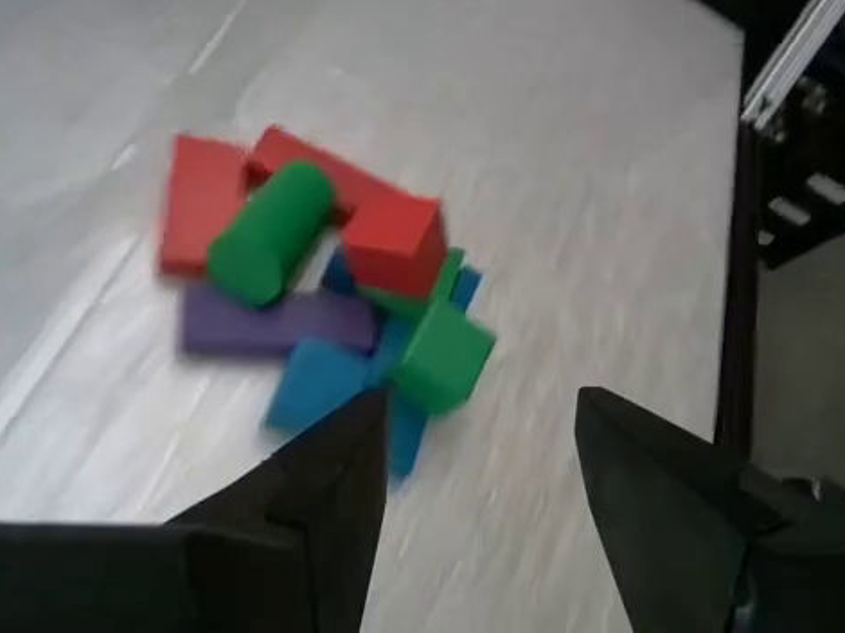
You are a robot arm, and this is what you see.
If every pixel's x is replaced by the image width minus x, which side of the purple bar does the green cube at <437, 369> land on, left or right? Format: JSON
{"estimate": "left"}
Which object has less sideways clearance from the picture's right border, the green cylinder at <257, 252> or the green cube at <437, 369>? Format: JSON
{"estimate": "the green cube"}
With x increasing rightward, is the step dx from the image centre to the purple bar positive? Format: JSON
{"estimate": "no"}
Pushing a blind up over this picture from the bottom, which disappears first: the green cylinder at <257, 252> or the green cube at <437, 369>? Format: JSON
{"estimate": "the green cube"}
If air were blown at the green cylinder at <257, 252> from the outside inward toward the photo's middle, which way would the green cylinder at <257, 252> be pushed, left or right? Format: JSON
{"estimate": "right"}
